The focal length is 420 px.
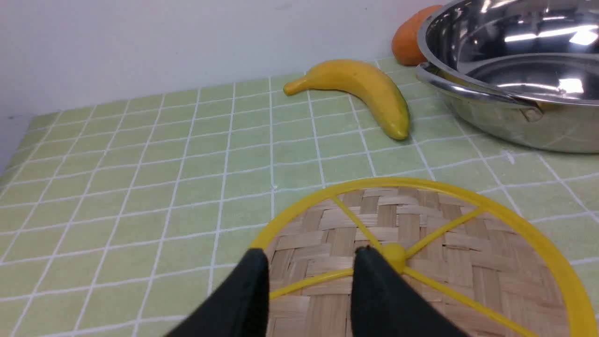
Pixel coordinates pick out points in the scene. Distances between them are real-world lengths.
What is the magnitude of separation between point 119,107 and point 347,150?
30.3 centimetres

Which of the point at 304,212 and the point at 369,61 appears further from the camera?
the point at 369,61

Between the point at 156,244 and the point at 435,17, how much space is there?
35.1cm

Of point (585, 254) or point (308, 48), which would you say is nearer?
point (585, 254)

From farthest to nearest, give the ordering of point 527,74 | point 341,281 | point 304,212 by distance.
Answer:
point 527,74
point 304,212
point 341,281

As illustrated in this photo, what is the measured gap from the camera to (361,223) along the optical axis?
0.994 feet

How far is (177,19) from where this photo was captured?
0.490m

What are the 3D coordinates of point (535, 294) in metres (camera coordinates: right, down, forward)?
(0.135, 0.070, 0.245)

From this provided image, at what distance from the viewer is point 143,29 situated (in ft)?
1.612

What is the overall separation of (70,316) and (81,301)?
1.2cm

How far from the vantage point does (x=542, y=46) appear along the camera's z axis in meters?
0.476

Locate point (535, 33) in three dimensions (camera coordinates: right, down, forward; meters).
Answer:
(0.262, -0.157, 0.477)

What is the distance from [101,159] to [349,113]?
0.869ft

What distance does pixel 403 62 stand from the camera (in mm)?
526

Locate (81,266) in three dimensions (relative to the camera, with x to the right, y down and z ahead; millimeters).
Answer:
(-171, 72, 329)

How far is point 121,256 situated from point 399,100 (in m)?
0.289

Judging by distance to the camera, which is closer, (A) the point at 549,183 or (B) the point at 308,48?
(A) the point at 549,183

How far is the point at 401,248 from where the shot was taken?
0.271 metres

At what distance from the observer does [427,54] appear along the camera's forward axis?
15.45 inches

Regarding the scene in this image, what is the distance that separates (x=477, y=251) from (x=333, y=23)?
0.353m

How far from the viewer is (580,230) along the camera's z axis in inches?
11.70

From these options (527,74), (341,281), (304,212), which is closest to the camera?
(341,281)

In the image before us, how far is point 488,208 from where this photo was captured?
30.7 centimetres
